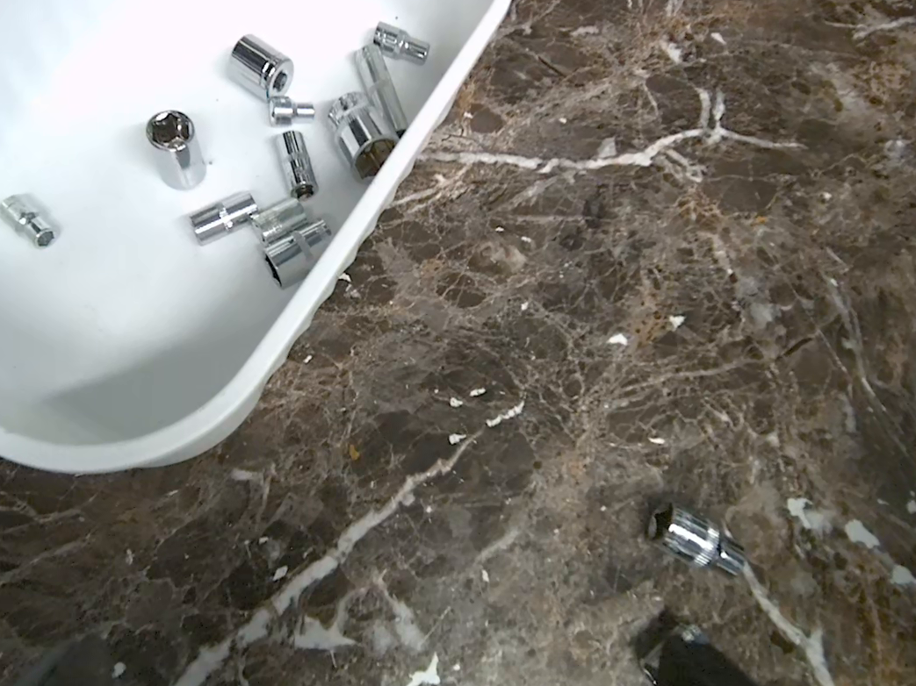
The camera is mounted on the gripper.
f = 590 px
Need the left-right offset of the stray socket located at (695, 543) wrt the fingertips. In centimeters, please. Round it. 11 right
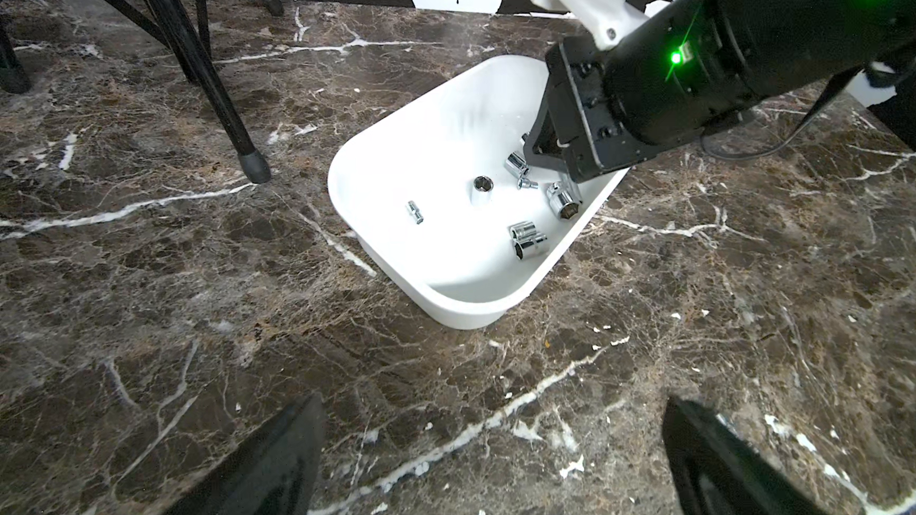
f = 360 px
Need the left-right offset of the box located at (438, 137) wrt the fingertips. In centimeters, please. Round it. 5 left
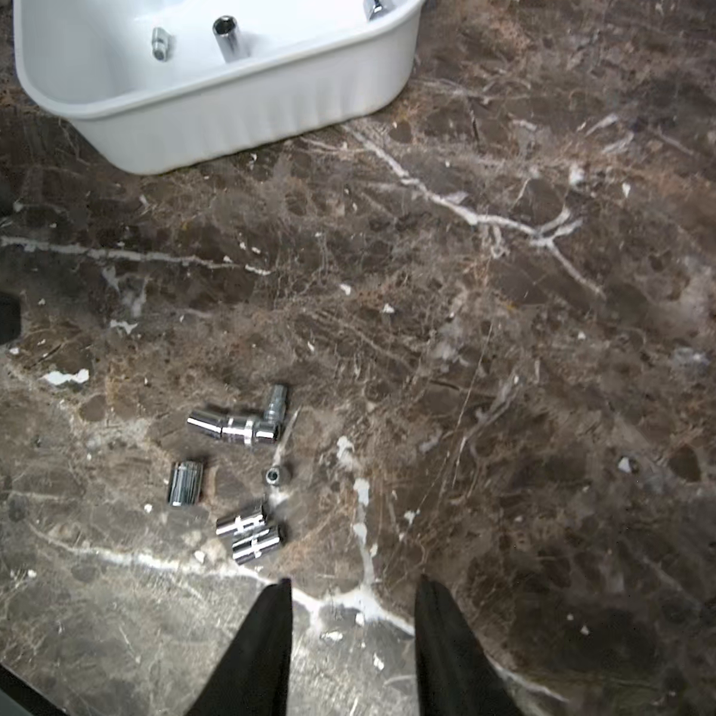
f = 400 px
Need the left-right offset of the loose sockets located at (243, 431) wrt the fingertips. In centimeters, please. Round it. 6 left
